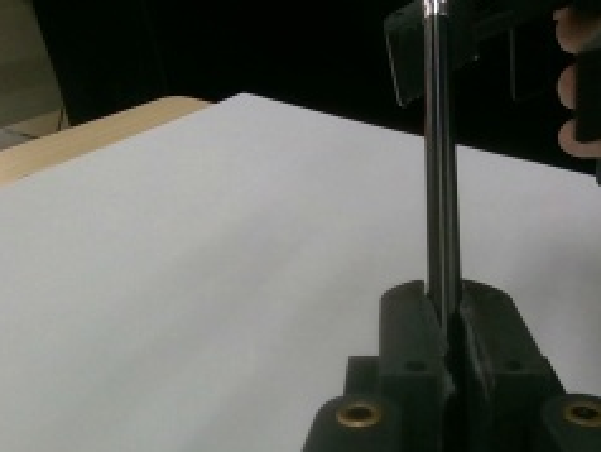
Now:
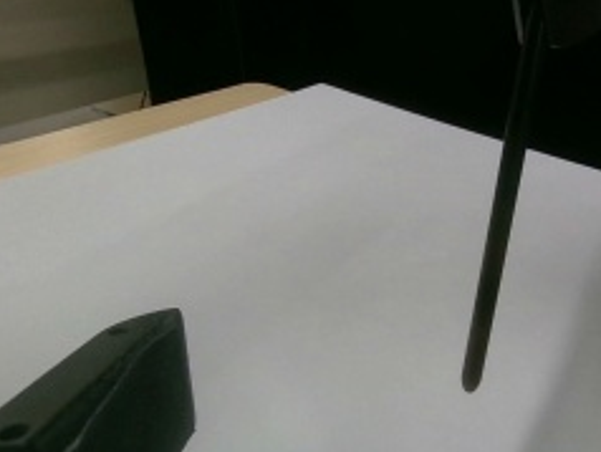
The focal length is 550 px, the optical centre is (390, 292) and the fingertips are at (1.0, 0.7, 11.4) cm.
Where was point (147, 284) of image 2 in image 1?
[74, 321]
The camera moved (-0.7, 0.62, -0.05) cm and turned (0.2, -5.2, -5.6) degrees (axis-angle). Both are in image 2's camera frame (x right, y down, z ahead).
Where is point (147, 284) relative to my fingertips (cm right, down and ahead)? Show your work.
Match in image 1: (74, 321)
Lens distortion: small, but the point shifts too little to triangulate reliably
Depth by eye ≈ 30.5 cm
Right of the camera = (x − centre x) × depth / focal length = (147 − 390) × 30.5 / 550 = -13.5 cm
Down from the camera = (y − centre y) × depth / focal length = (284 − 292) × 30.5 / 550 = -0.4 cm
From the fingertips = (right, down, depth) − fingertips = (-13.5, -0.4, 30.5) − (1.0, 0.7, 11.4) = (-14.5, -1.1, 19.1) cm
Would the fingertips close on that exact spot? no
